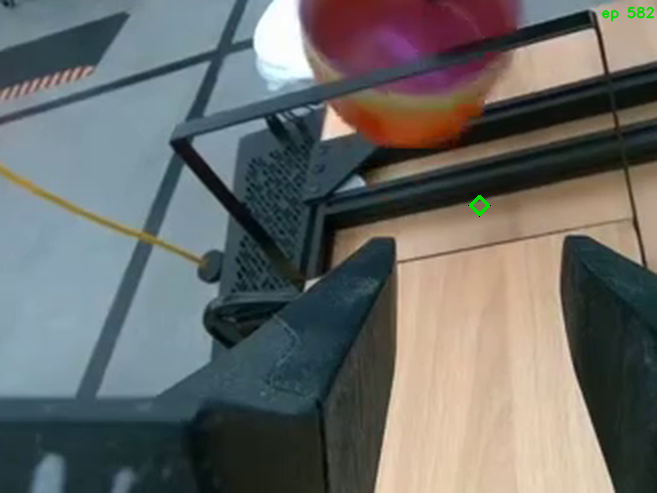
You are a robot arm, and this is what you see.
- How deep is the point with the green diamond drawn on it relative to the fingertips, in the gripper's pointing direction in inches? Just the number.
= 12
